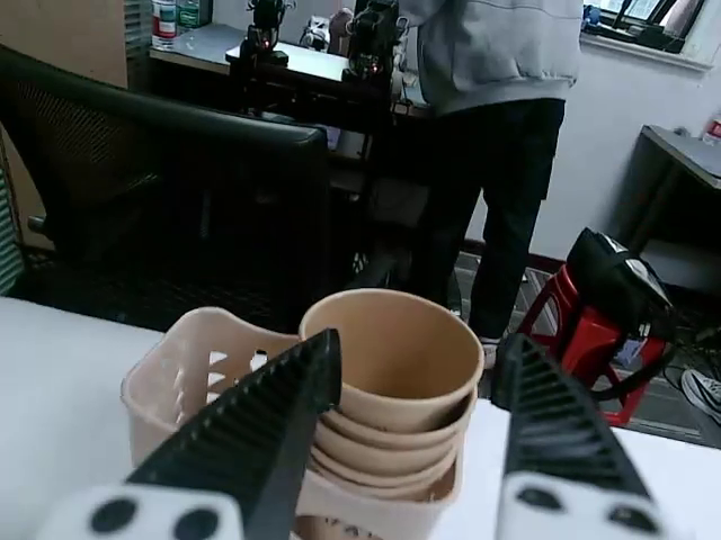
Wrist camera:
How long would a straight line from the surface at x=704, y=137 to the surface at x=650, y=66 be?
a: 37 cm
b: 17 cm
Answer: a
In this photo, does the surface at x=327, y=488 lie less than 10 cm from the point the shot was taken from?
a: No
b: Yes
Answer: a
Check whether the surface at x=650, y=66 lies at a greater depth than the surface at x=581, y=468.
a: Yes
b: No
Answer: a
